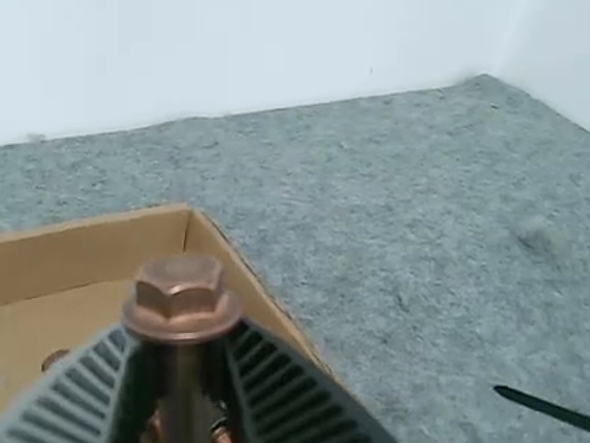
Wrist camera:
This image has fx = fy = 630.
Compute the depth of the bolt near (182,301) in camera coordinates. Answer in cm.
10.9 cm
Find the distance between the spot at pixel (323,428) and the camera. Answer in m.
0.089 m
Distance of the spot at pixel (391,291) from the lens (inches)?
15.2 in
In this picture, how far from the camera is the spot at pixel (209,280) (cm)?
11.1 cm
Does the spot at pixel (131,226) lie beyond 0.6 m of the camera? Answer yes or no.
no
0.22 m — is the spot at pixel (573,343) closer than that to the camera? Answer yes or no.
no
